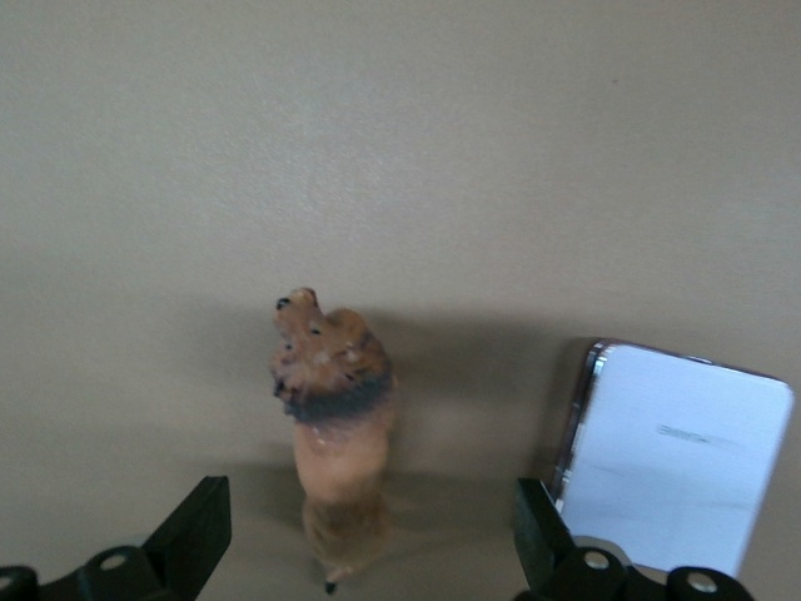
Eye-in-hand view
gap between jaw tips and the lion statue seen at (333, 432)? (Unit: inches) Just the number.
1.6
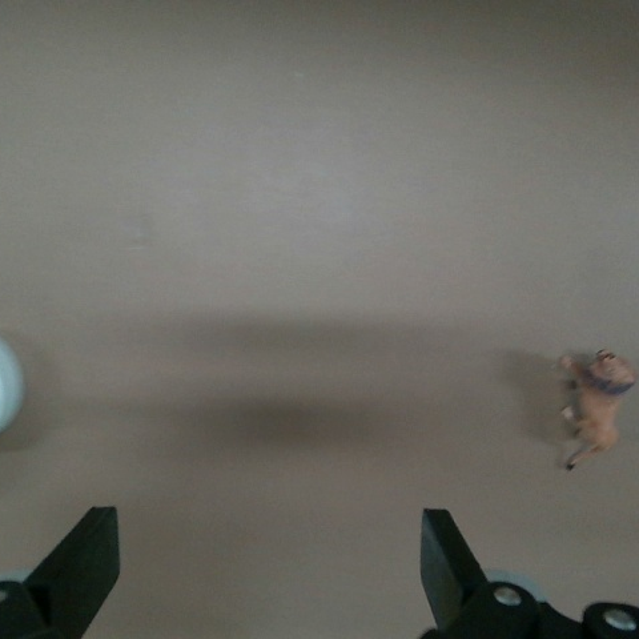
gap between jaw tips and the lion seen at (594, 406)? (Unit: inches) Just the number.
15.1
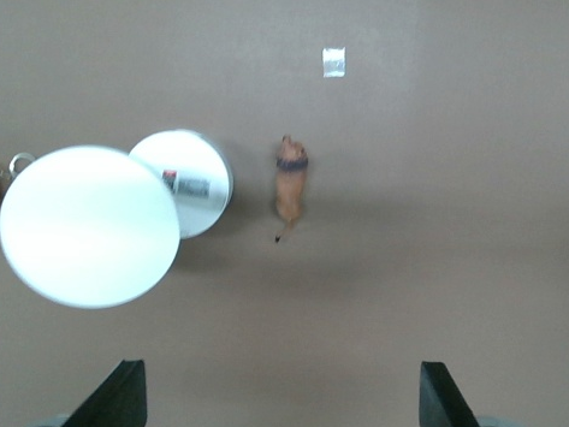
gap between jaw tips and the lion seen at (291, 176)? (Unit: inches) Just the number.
12.8
